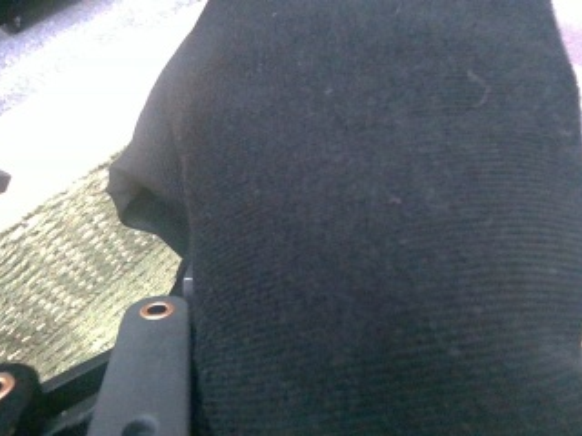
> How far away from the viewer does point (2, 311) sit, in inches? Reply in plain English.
From the viewpoint of this photo, point (2, 311) is 9.7 in away.
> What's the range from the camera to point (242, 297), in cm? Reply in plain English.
From the viewpoint of this photo, point (242, 297) is 6.4 cm away.
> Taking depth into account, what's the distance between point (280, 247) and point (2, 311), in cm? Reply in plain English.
Point (280, 247) and point (2, 311) are 26.4 cm apart.
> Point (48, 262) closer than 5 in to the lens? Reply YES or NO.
NO
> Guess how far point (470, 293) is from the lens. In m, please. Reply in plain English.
Measured from the camera, point (470, 293) is 0.053 m away.
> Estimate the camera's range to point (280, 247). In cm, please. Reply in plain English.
Point (280, 247) has a depth from the camera of 6.2 cm.
